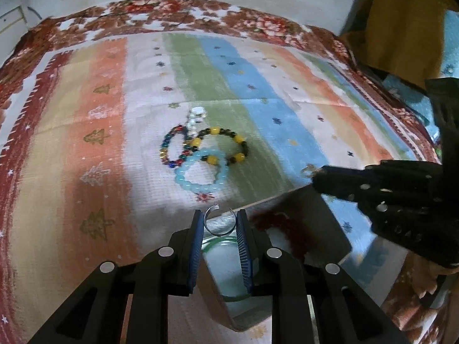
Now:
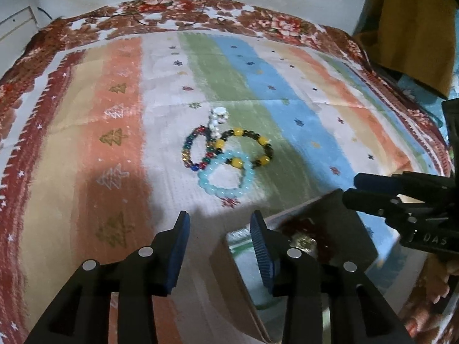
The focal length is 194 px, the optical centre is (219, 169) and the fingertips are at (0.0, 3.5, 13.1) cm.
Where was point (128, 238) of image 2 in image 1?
[108, 231]
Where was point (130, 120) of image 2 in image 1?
[112, 120]
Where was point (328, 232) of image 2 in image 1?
[303, 227]
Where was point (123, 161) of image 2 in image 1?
[104, 159]
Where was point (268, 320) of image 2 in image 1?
[238, 315]
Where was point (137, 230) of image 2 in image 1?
[117, 224]
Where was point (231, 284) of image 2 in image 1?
[202, 277]
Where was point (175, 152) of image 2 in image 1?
[153, 150]
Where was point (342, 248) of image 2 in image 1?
[317, 242]
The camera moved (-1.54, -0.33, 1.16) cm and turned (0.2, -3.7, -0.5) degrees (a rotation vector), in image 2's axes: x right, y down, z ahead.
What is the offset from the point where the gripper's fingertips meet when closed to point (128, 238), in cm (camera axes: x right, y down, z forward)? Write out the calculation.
Match in image 1: (108, 231)
Lens distortion: too large to triangulate
Depth by eye ≈ 17.2 cm
Right of the camera ≈ -9.2 cm
Down from the camera ≈ 7.0 cm
From the fingertips = (right, down, depth) − fingertips = (-9.2, 7.0, 17.2) − (0.0, 3.5, 13.1) = (-9.2, 3.5, 4.1) cm
If I closed now, would that point be between the fingertips? no
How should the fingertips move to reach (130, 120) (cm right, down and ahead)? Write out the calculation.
Match in image 1: (112, 120)
Lens distortion: too large to triangulate
Depth by eye ≈ 27.0 cm
Right of the camera ≈ -13.8 cm
Down from the camera ≈ -7.6 cm
From the fingertips = (right, down, depth) − fingertips = (-13.8, -7.6, 27.0) − (0.0, 3.5, 13.1) = (-13.8, -11.1, 13.9) cm
If I closed now, would that point be between the fingertips? no
